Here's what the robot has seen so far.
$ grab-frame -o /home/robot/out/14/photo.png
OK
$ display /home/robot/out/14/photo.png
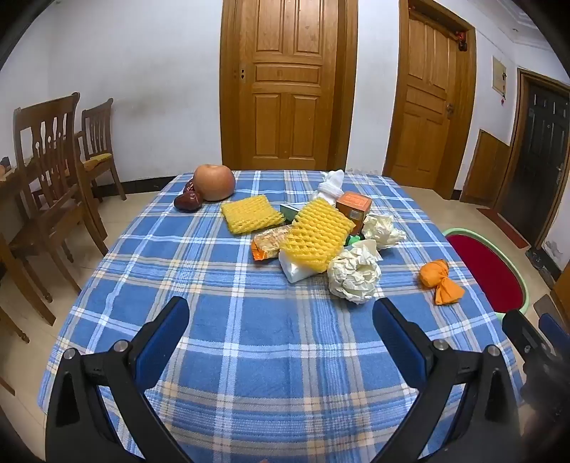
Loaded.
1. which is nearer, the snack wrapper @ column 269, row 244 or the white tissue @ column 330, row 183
The snack wrapper.
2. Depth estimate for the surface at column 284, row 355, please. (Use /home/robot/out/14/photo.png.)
~0.162 m.
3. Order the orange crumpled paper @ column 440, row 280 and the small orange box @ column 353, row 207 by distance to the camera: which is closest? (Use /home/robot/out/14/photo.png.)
The orange crumpled paper.
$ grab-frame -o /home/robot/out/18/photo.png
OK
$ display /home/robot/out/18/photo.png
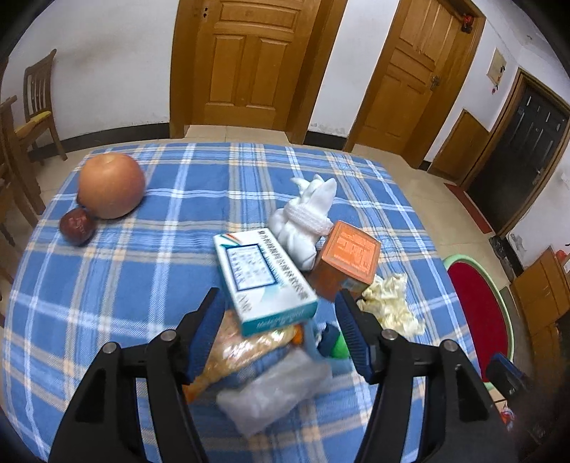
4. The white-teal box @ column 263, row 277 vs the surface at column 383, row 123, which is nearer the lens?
The white-teal box @ column 263, row 277.
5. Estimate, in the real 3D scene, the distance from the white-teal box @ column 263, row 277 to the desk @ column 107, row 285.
~0.139 m.
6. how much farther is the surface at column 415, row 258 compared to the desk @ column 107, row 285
~0.096 m.
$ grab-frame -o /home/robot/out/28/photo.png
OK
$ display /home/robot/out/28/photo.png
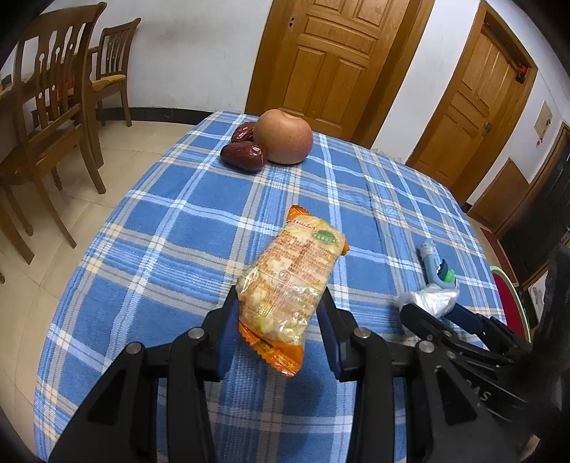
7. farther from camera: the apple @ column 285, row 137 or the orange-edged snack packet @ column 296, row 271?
The apple.
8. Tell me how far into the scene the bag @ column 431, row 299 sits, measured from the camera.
~0.149 m.
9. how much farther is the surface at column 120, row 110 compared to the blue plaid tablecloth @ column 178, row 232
~1.094 m.
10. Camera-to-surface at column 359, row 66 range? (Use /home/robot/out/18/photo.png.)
~1.086 m.
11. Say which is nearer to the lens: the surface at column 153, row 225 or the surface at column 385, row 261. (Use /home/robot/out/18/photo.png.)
The surface at column 153, row 225.
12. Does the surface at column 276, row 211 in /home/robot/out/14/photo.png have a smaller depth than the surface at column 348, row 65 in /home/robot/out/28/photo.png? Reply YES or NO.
YES.
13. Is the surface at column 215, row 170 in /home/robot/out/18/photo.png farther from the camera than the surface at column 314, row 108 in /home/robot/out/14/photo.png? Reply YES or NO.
NO.
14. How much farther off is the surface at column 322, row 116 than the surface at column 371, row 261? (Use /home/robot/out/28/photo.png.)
~1.361 m.
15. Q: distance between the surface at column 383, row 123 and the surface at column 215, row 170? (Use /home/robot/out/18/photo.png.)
~2.013 m.
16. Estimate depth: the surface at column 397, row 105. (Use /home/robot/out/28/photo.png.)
~1.193 m.
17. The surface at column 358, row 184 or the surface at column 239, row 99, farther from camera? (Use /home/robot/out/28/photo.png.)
The surface at column 239, row 99.
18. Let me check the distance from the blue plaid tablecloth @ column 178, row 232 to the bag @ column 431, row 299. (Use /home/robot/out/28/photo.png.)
~0.220 m.
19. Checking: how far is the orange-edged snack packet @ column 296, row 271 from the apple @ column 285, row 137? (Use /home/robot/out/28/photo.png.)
~0.175 m.
